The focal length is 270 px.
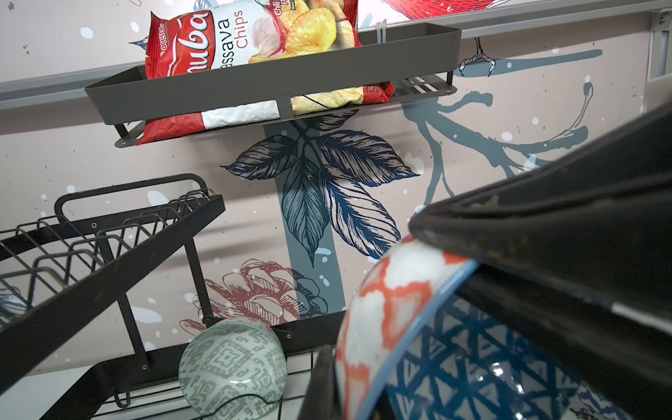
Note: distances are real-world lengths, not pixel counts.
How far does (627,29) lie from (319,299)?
2.195ft

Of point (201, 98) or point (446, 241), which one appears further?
point (201, 98)

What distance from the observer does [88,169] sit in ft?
1.52

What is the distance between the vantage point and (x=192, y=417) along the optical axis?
1.082ft

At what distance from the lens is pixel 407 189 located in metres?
0.49

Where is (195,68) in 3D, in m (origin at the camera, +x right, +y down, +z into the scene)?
(-0.158, -0.150, 0.312)

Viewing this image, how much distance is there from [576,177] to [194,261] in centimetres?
37.4

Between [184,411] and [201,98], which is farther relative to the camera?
[184,411]

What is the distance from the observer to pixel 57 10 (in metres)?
0.41

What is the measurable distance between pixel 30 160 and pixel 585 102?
3.020 feet

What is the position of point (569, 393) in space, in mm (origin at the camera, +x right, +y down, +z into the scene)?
(99, 72, 116)

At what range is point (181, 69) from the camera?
31.5cm

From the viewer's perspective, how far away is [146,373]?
383mm

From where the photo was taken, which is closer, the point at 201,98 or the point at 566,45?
the point at 201,98

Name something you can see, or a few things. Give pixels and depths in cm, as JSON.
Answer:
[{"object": "grey-green patterned bowl", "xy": [234, 371], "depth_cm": 36.6}]

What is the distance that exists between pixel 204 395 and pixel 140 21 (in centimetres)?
49.9

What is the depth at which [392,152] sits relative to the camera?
475 mm

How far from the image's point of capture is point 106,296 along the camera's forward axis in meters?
0.14
